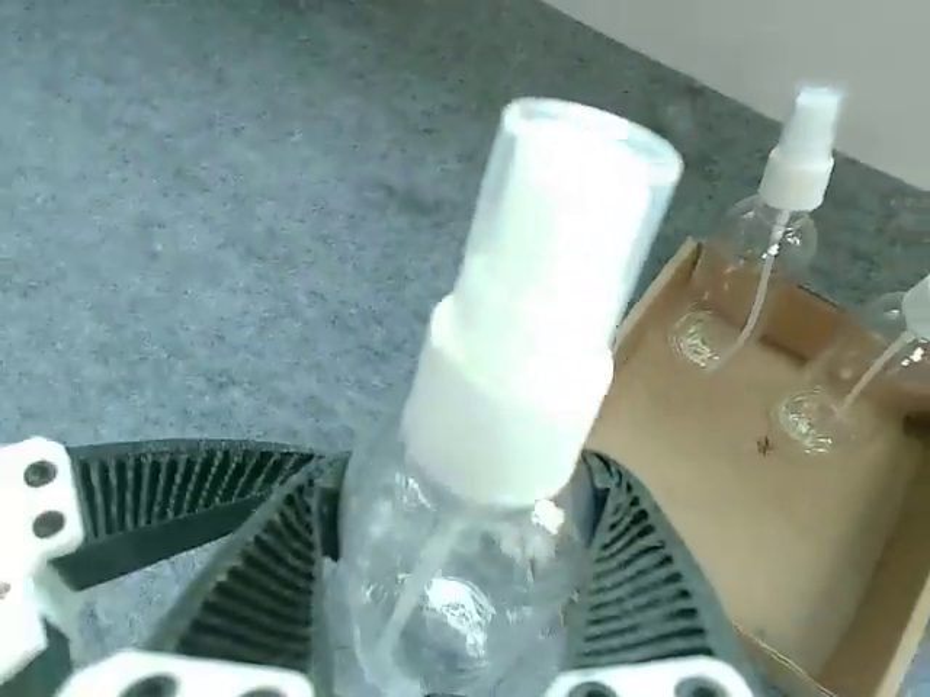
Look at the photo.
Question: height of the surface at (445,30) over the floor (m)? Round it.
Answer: Approximately 0.00 metres.

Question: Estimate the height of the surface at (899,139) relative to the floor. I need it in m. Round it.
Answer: Approximately 0.02 metres.

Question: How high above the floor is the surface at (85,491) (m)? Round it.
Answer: Approximately 0.17 metres.

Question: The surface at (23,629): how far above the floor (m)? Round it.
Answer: Approximately 0.18 metres.

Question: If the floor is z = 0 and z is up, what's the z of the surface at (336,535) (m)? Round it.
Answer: Approximately 0.19 metres.

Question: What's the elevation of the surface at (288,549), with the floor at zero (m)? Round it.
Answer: Approximately 0.20 metres.

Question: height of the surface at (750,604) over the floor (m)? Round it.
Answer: Approximately 0.00 metres.

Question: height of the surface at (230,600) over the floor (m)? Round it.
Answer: Approximately 0.21 metres.

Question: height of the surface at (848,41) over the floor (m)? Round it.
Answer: Approximately 0.06 metres.

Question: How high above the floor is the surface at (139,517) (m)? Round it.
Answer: Approximately 0.16 metres.

